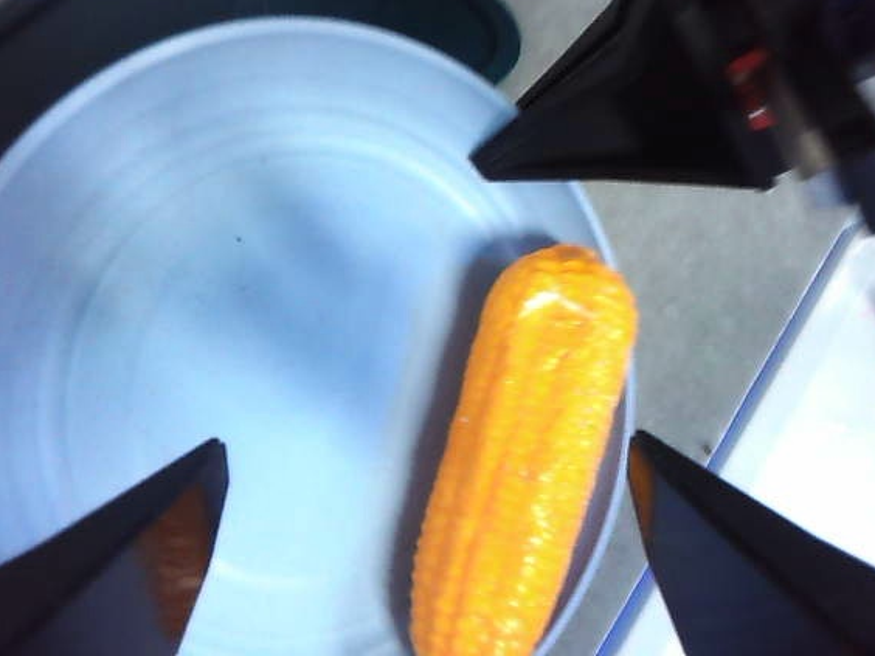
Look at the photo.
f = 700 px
What about the corn, within 21 cm of the jaw tips? True or false?

true

